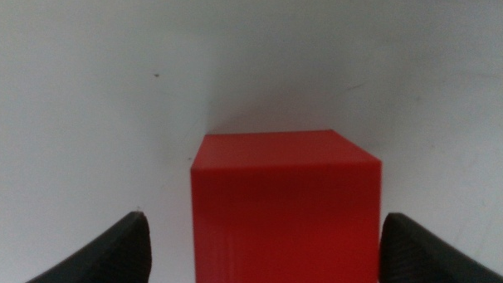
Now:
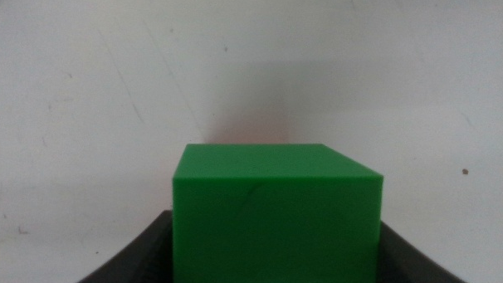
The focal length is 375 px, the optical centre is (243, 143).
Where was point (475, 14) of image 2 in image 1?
out of view
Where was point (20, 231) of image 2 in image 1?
out of view
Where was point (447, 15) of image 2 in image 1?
out of view
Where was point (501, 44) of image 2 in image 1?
out of view
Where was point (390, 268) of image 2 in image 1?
on the gripper
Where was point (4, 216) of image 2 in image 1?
out of view
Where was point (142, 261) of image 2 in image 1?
on the gripper
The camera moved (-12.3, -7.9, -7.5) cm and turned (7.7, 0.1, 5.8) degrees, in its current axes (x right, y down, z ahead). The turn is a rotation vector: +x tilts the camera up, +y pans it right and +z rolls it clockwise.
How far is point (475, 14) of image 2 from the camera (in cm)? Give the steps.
Match in image 1: out of view, so can't triangulate
Estimated depth ≈ 20.9 cm
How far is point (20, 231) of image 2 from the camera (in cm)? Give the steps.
Match in image 1: out of view, so can't triangulate
Estimated depth ≈ 20.3 cm
